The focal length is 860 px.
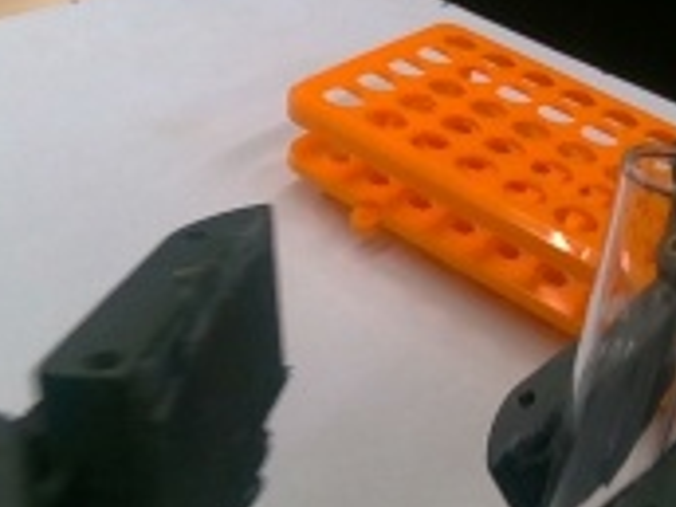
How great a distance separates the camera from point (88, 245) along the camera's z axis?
0.347m

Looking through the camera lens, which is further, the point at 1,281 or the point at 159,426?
the point at 1,281

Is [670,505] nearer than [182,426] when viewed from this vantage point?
No

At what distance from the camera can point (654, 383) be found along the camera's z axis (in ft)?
0.346

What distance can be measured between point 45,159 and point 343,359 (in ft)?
0.544

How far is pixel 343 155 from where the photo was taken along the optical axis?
1.231 feet

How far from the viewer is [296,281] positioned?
0.343 m

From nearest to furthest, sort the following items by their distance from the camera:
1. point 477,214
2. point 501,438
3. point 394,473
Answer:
1. point 501,438
2. point 394,473
3. point 477,214

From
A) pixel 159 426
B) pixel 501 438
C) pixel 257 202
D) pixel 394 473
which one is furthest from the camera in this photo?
pixel 257 202

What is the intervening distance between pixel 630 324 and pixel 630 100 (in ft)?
1.318

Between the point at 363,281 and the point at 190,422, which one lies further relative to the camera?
the point at 363,281

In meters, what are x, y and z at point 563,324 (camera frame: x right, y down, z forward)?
(0.085, 0.027, 0.312)

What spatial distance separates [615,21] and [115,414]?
46.08 inches

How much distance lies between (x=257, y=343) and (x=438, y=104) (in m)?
0.285

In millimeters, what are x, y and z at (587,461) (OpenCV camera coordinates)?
(34, 28, 113)

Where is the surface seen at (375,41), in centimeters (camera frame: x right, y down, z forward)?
(2.4, -12.7, 51.2)

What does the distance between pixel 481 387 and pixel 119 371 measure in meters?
0.248

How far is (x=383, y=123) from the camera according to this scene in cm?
35.7

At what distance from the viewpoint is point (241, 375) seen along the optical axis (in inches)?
3.53

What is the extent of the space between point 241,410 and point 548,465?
5.5cm

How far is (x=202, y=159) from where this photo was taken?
0.400m

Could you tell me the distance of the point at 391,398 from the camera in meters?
0.300

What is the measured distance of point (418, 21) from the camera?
54.1cm
